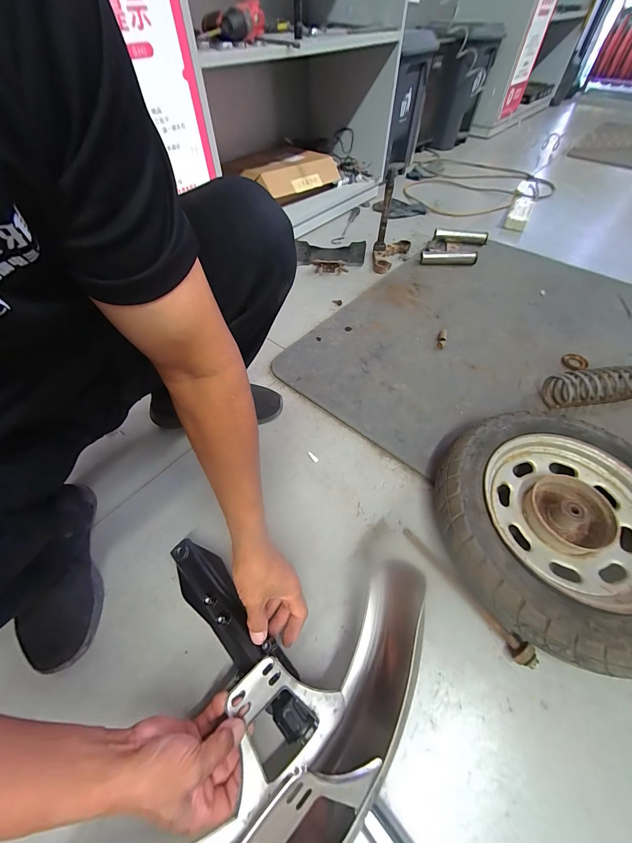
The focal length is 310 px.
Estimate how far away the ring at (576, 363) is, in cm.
76.8
